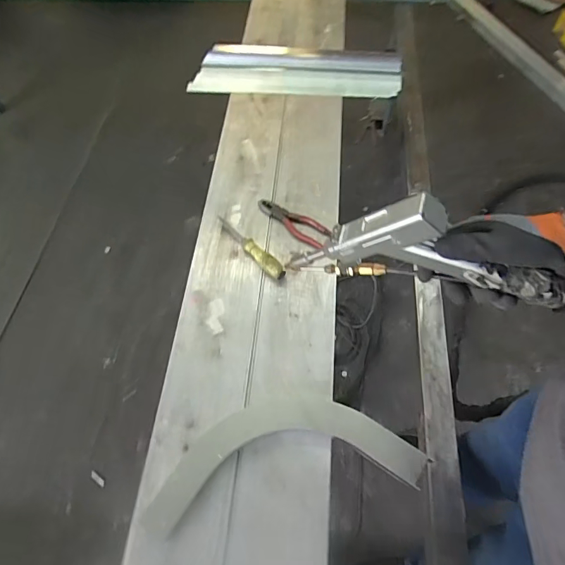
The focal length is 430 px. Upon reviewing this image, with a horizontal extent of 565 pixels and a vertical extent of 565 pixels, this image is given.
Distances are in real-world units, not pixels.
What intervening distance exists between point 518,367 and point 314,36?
1.212 m

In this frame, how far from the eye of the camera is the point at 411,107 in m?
1.530

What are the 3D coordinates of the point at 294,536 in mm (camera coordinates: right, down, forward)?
(18, 379, 658)

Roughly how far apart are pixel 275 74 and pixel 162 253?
88.9cm

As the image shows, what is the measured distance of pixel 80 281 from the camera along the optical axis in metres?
1.596

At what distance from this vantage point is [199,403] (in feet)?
2.489

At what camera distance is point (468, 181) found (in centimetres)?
172.3

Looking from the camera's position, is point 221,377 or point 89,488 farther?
point 89,488

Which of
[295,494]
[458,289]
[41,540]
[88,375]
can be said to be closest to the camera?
[458,289]

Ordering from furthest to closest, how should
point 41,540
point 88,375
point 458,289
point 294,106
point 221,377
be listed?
point 88,375 > point 41,540 > point 294,106 > point 221,377 > point 458,289

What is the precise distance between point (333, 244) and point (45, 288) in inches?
53.89

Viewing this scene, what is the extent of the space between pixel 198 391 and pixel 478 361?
1.018 meters

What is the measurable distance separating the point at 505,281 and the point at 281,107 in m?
0.822

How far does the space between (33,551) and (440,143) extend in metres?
1.967

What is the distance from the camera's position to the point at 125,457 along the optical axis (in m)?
1.335

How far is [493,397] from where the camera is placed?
1395 millimetres

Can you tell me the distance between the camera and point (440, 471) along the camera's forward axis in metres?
0.809

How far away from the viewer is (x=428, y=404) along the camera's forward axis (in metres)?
0.863

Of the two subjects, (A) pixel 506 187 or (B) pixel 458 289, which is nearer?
(B) pixel 458 289

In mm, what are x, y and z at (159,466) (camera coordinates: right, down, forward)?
(-200, 298, 715)

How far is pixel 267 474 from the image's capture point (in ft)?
2.262

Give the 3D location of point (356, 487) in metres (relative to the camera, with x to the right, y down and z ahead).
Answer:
(0.207, 0.570, 1.223)
